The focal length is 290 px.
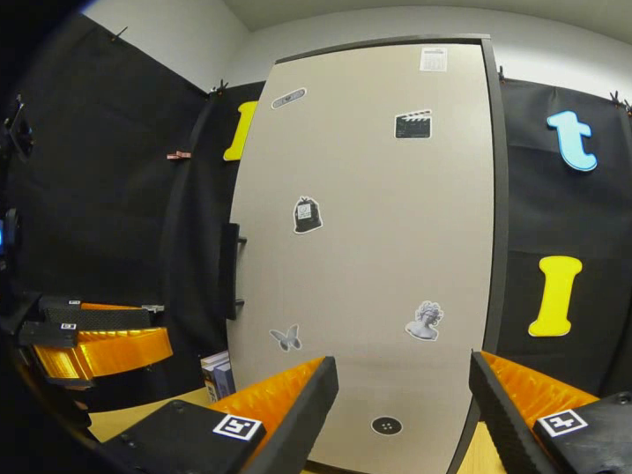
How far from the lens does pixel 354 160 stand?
323 mm

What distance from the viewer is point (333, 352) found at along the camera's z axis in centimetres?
31.2

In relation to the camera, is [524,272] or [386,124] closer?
[386,124]

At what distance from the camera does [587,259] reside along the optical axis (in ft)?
1.758

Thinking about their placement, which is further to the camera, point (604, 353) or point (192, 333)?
point (192, 333)

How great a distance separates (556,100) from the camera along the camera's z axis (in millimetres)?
600

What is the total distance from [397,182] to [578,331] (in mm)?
804

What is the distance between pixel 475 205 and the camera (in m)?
0.248

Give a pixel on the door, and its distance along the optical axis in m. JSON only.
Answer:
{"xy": [369, 259], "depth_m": 0.300}

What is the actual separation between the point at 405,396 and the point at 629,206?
3.069 feet

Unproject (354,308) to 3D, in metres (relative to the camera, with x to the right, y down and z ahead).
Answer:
(0.040, 0.091, 0.304)

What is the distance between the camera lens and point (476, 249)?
244 millimetres

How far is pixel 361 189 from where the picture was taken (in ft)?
1.031

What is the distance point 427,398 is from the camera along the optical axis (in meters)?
0.251

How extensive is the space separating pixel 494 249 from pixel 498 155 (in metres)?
0.115

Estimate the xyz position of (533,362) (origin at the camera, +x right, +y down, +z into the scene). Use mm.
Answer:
(625, 459, 594)

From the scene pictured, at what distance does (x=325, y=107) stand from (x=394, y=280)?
27.5 centimetres

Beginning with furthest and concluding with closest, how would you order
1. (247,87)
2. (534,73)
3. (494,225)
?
(247,87)
(534,73)
(494,225)
